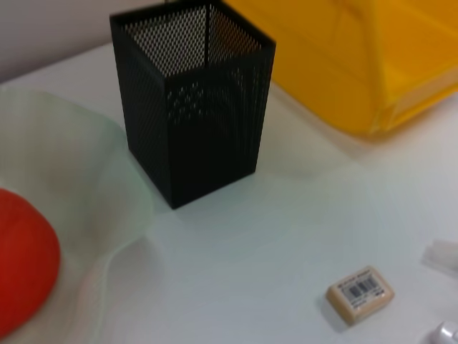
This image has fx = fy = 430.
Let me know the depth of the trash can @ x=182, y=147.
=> ~11 inches
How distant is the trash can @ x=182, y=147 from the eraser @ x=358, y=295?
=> ~5 inches
